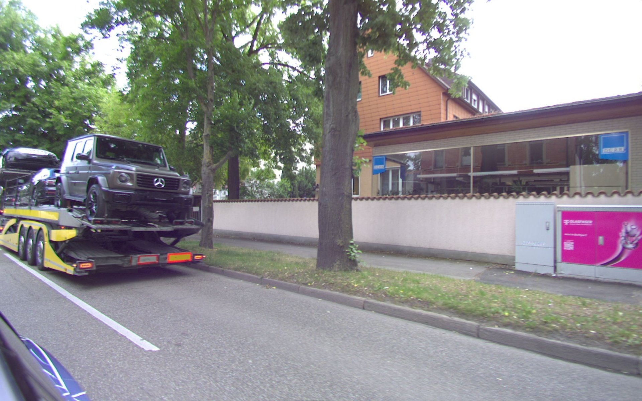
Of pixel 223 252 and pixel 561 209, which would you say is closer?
pixel 561 209

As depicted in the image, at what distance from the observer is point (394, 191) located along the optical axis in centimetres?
1413

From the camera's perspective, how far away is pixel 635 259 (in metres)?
6.46

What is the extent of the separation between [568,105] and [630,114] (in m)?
1.44

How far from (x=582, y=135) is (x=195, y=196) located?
402 inches

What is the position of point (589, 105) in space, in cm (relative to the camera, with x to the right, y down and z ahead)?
(710, -239, 867)

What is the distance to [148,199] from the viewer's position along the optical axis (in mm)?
5940

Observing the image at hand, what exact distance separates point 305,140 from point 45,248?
12418 millimetres

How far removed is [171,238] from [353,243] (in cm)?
495

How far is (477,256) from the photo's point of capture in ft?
29.0

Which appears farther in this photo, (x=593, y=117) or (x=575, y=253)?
(x=593, y=117)

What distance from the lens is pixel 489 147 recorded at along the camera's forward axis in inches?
500

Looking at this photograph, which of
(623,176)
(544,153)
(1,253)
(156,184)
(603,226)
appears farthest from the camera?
(544,153)

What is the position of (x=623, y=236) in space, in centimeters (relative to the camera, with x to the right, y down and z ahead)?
(606, 71, 657)

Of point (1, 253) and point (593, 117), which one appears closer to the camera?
point (593, 117)

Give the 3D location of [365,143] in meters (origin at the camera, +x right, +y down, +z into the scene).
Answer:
(1.13, -1.23, 7.61)

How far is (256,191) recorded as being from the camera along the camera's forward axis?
31385 millimetres

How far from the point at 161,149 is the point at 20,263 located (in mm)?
4964

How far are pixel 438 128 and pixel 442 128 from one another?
160 mm

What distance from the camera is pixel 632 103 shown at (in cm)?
831

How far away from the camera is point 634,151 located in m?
8.53

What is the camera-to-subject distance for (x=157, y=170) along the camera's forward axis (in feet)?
20.2

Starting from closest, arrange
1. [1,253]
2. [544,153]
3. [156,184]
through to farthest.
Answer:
1. [156,184]
2. [1,253]
3. [544,153]
